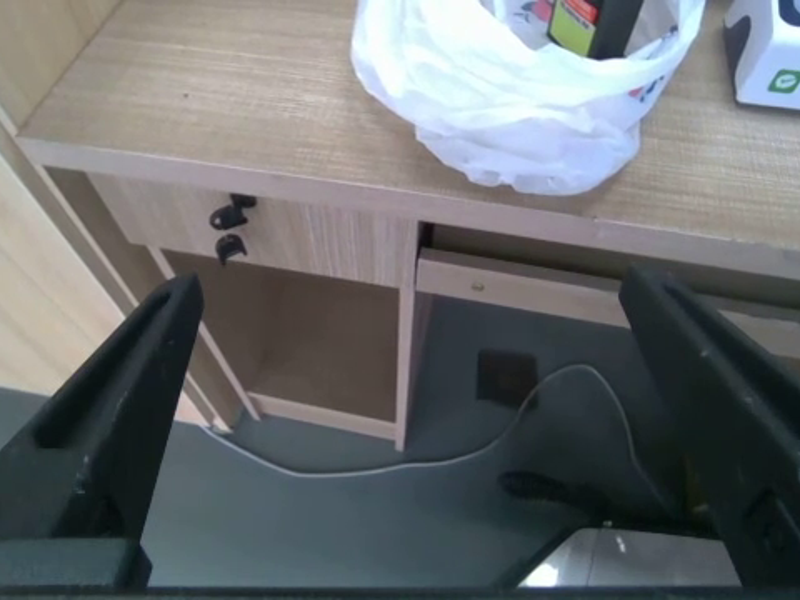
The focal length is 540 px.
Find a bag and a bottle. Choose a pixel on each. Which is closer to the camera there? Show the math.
Bag: at (527, 110), depth ≈ 33.2 cm
Bottle: at (594, 24), depth ≈ 40.6 cm
Comparison: 33.2 < 40.6
Answer: bag
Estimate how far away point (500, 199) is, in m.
0.374
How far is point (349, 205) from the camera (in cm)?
40.6
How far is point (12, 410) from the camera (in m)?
1.124
